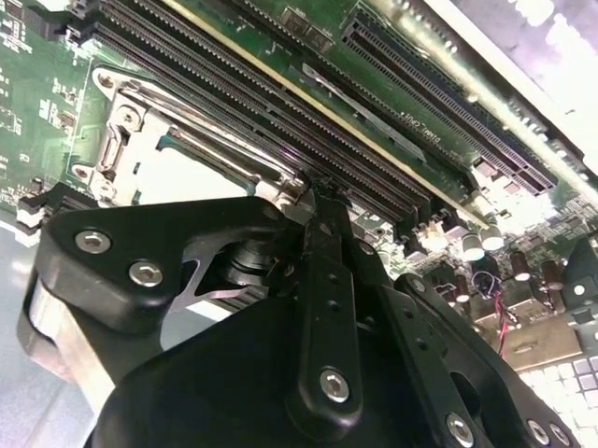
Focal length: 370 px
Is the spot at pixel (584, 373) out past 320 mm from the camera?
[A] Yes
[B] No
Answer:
[B]
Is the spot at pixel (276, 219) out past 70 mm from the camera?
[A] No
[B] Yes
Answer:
[B]
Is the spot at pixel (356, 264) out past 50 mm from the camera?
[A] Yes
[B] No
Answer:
[A]
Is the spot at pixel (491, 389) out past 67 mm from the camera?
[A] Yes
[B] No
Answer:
[A]
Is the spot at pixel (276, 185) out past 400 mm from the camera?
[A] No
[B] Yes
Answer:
[A]
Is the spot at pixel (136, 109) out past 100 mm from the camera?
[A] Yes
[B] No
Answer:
[A]
